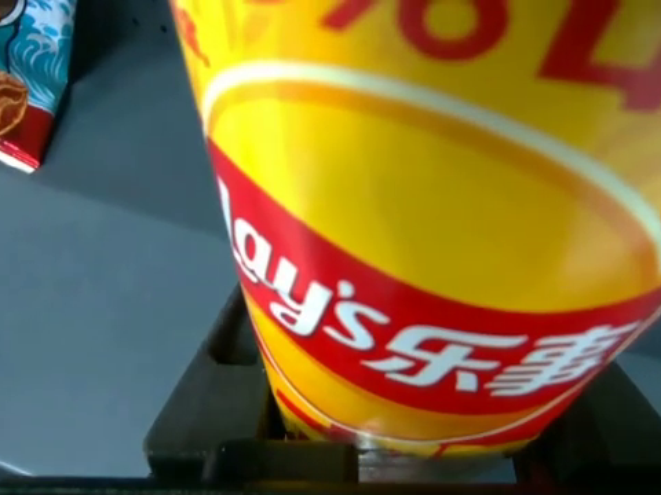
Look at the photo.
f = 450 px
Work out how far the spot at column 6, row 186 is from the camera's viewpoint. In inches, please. 10.9 inches
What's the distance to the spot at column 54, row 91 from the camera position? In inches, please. 12.1 inches
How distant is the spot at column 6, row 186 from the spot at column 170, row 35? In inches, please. 6.5 inches
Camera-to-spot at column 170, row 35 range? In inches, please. 14.1 inches
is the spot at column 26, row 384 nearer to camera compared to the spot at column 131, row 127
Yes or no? Yes
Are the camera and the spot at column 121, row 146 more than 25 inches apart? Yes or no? No
